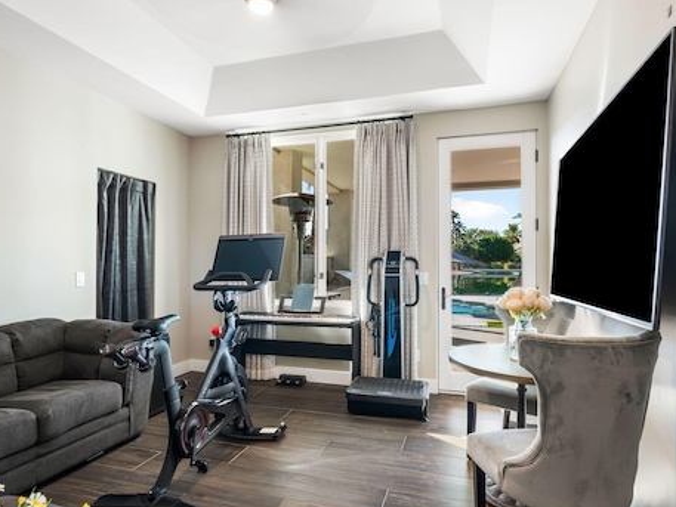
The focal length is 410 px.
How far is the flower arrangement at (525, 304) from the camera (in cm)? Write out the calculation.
Opposite edges: (498, 302), (551, 302)
Actual size ≈ 28.5 cm
Size in pixels = 551 - 498 = 53 px
Depth = focal length × actual size / size in pixels = 410 × 28.5 / 53 = 220.5 cm
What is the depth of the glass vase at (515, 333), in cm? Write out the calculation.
Opposite edges: (533, 318), (509, 355)
Actual size ≈ 24.7 cm
Size in pixels = √((533 - 509)² + (355 - 318)²) = 44 px
Depth = focal length × actual size / size in pixels = 410 × 24.7 / 44 = 230.2 cm
